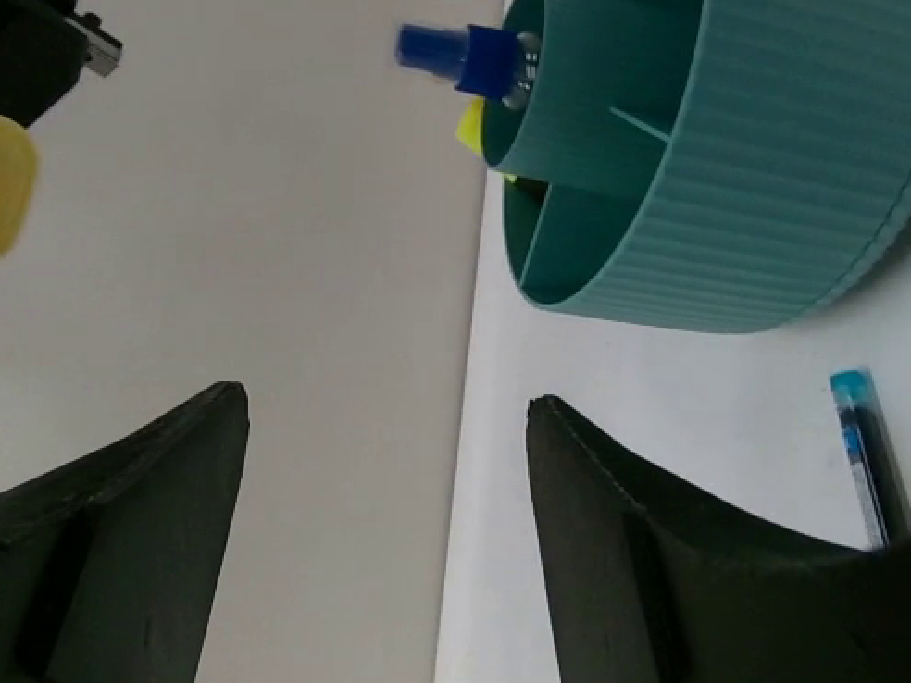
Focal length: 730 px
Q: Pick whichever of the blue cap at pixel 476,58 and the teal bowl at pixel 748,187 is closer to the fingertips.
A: The teal bowl is closer.
